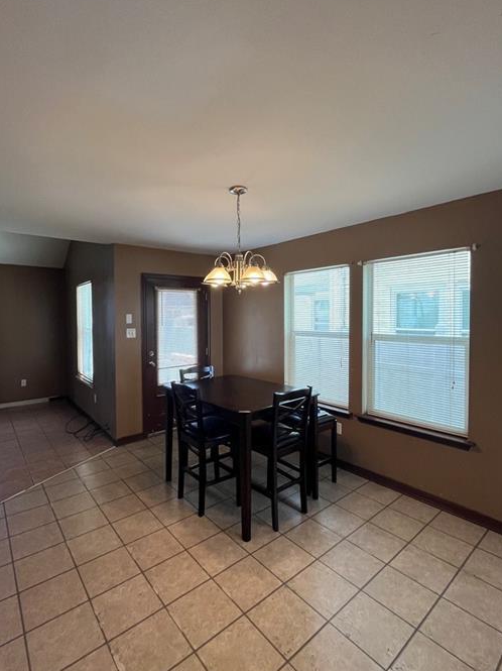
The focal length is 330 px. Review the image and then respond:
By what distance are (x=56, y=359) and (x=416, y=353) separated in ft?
19.2

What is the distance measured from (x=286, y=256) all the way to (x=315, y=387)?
5.10 feet

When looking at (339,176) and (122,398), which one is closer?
(339,176)

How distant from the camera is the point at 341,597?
1.90m

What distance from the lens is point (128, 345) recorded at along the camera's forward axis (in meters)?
3.96

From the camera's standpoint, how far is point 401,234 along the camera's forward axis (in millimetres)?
2868

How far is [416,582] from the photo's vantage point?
2019 millimetres

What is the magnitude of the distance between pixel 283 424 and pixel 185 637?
4.76 feet

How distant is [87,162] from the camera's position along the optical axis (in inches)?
71.8

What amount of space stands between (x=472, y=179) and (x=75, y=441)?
15.4 ft

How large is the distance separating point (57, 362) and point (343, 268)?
5303 millimetres

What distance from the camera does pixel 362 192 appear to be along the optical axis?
7.73ft

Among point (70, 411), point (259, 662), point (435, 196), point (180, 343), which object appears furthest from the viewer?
point (70, 411)

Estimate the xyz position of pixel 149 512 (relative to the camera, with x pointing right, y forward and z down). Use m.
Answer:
(-0.81, 2.64, 1.39)

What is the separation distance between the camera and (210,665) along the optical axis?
1522 mm

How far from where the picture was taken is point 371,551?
7.43ft

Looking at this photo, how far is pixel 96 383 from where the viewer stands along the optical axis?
4440mm

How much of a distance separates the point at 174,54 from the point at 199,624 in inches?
98.0

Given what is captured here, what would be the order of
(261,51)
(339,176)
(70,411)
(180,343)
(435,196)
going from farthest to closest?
(70,411) > (180,343) > (435,196) > (339,176) > (261,51)

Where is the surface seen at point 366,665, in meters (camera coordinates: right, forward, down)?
(0.51, 1.55, 1.47)

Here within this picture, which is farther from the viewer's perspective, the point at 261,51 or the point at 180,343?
the point at 180,343

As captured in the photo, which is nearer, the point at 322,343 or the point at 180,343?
the point at 322,343

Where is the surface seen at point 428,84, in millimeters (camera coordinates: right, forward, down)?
(679, 1245, -962)
